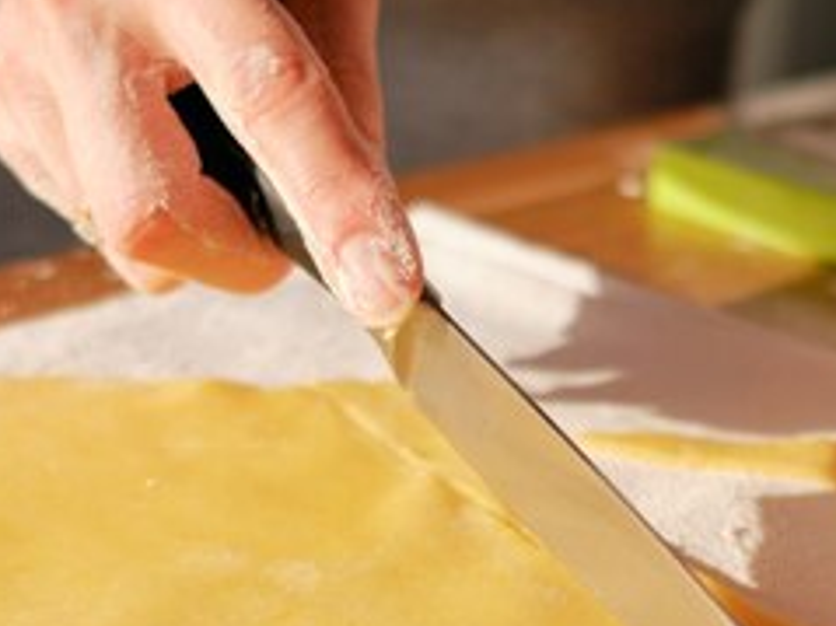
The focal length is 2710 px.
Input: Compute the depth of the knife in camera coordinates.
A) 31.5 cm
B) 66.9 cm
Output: B
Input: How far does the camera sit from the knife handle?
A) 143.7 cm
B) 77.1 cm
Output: B
